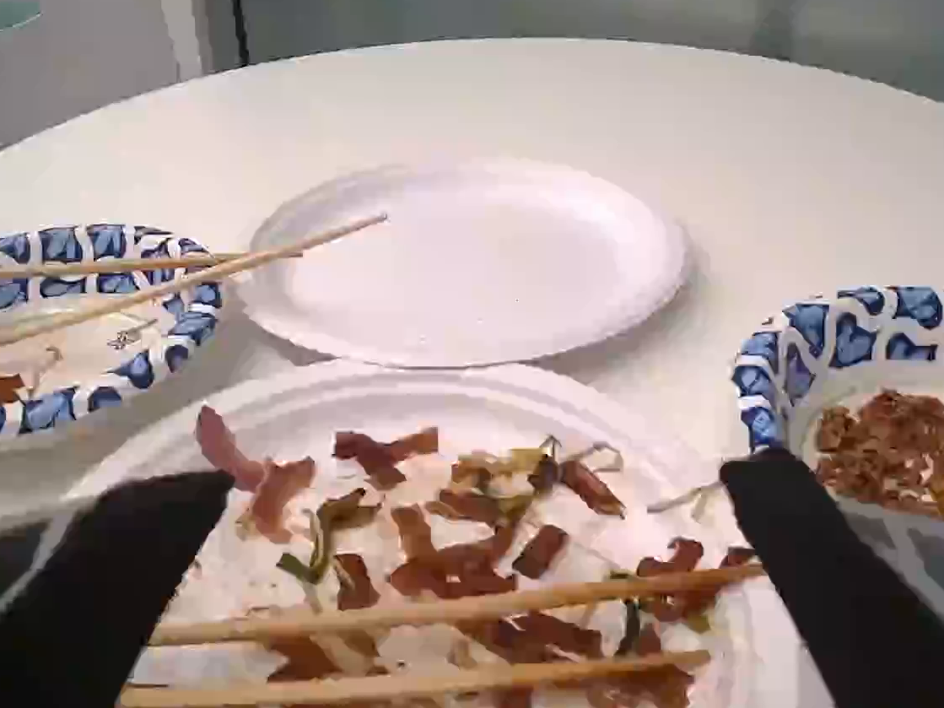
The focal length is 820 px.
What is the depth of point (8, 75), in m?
1.093
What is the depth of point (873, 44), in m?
0.831
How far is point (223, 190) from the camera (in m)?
0.580
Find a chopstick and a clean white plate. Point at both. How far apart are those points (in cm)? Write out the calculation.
Chopstick: pixel (488, 608), depth: about 24.7 cm
Clean white plate: pixel (504, 259), depth: about 48.1 cm
Gap across the image: about 11.0 cm
Depth gap = 48.1 - 24.7 = 23.4 cm
Straight-line distance = sqrt(gap across the image^2 + depth gap^2) = sqrt(11.0^2 + 23.4^2) = 25.9 cm
